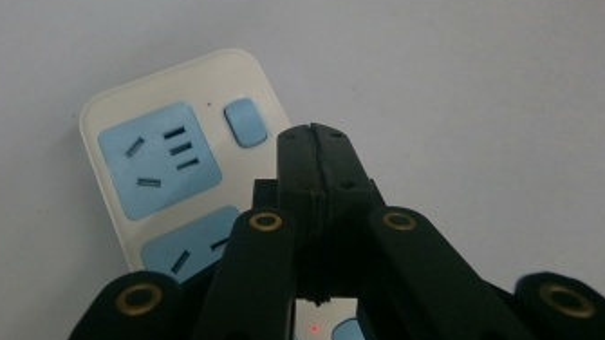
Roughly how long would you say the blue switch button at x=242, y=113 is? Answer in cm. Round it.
Probably 2cm.
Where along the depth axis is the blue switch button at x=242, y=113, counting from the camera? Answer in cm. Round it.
15cm from the camera.
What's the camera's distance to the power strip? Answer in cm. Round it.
The camera is 14cm from the power strip.
